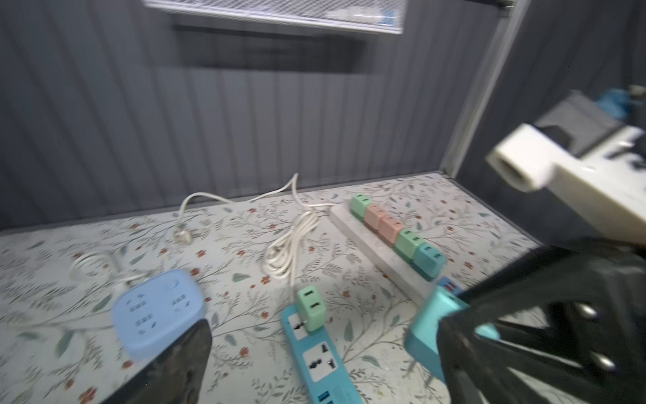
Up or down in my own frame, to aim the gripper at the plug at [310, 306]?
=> You'd move down.
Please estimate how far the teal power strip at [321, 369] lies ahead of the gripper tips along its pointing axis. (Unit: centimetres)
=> 10.0 centimetres more.
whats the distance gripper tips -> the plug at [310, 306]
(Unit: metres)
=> About 0.207 metres from the plug at [310, 306].
